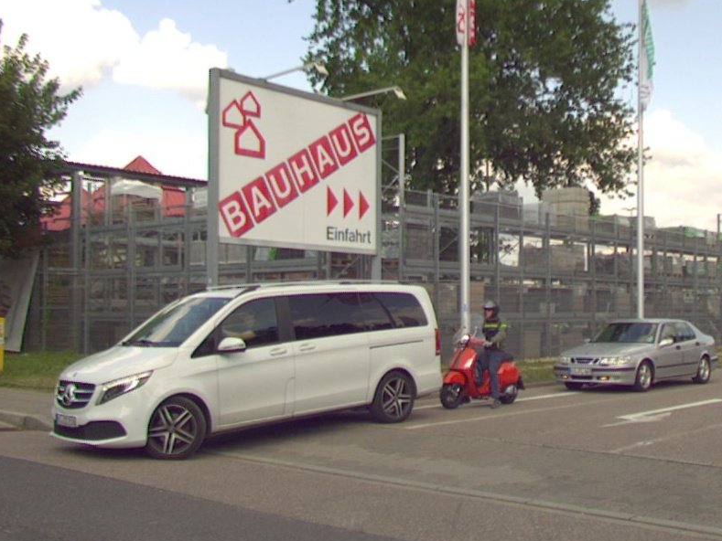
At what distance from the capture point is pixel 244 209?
16.3m

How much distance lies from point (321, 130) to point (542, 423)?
8031mm

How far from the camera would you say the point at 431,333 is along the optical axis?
12721mm

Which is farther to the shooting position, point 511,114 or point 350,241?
point 511,114

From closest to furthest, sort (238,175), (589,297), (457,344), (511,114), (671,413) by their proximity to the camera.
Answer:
(671,413) → (457,344) → (238,175) → (589,297) → (511,114)

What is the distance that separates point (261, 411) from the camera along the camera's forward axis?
1086 centimetres

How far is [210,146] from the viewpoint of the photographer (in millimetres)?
15894

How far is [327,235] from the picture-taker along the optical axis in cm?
1774

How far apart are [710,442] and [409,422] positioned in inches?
159

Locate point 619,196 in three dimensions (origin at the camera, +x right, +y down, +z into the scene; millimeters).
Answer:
(10230, -2807, 35240)

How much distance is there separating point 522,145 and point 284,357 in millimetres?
22220

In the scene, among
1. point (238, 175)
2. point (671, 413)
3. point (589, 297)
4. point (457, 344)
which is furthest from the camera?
point (589, 297)

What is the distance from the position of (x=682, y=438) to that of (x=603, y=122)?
24.2m

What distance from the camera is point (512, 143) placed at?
104ft

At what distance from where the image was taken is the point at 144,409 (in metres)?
9.92

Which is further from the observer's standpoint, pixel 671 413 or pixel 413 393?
pixel 671 413

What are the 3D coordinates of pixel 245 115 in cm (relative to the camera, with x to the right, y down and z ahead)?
(-201, -268, 1647)

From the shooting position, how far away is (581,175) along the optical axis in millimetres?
37219

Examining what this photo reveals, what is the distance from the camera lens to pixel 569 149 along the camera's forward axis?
33074mm

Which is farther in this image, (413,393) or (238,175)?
(238,175)

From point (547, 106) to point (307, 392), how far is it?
97.9 ft

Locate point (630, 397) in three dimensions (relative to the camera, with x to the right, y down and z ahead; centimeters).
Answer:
(490, 226, 1619)

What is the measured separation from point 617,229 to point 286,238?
15.7m
